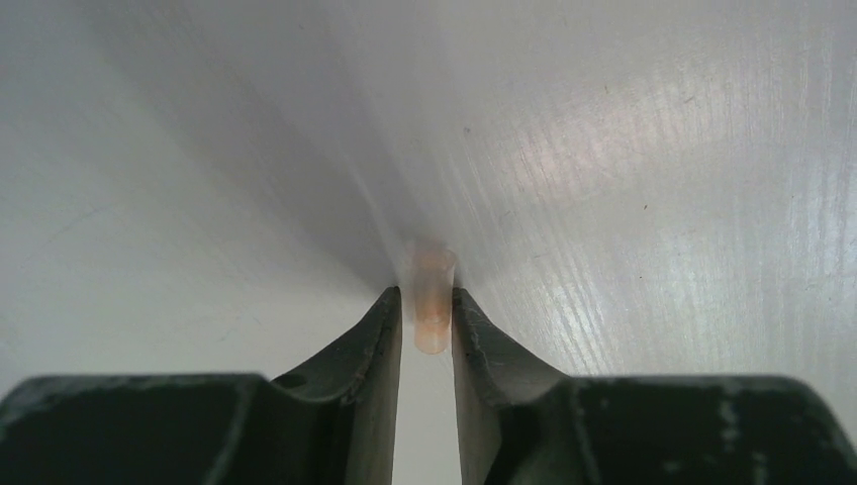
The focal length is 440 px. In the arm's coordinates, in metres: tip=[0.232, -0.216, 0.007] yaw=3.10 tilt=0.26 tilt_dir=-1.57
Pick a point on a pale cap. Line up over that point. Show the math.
Pale cap: at (432, 298)
Spot straight below the gripper: (426, 294)
Error right in the picture ≈ 0.002 m
Error up in the picture ≈ -0.002 m
Picture right, in the arm's axes = (cos(yaw), sin(yaw)) = (cos(3.10), sin(3.10)) = (-0.999, 0.042)
Picture up, in the arm's axes = (-sin(yaw), cos(yaw)) = (-0.042, -0.999)
Move = error right × picture right + error up × picture up = 0.002 × (-0.999, 0.042) + (-0.002) × (-0.042, -0.999) = (-0.002, 0.002) m
Goal = tip + move = (0.232, -0.216) + (-0.002, 0.002) = (0.230, -0.214) m
Length of the move = √((-0.002)² + 0.002²) = 0.003 m
Already lined up (within 0.02 m)? 0.003 < 0.02, so yes
